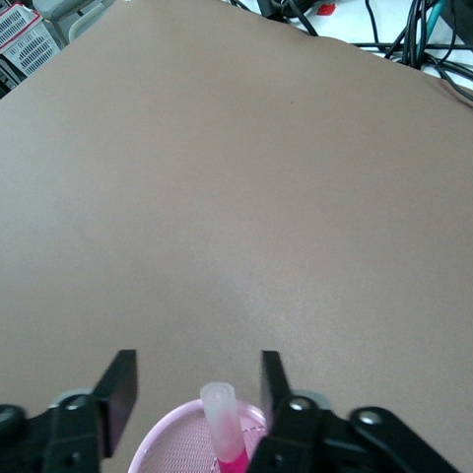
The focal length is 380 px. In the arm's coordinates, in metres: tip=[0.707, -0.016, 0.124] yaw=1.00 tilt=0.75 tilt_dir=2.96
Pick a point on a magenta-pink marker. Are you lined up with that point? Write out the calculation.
Magenta-pink marker: at (216, 394)
Going straight down, the gripper lands at: (206, 389)
Error right in the image ≈ 0.004 m
Error up in the image ≈ -0.003 m
Image right, in the arm's axes = (cos(yaw), sin(yaw)) = (cos(1.00), sin(1.00)) = (0.540, 0.841)
Image up, in the arm's axes = (-sin(yaw), cos(yaw)) = (-0.841, 0.540)
Move = error right · image right + error up · image up = 0.004 · (0.540, 0.841) + (-0.003) · (-0.841, 0.540) = (0.005, 0.002) m
New position = tip + move = (0.707, -0.016) + (0.005, 0.002) = (0.712, -0.014) m
Distance to move = √(0.005² + 0.002²) = 0.005 m
Lined up (within 0.02 m)? 0.005 < 0.02, so yes
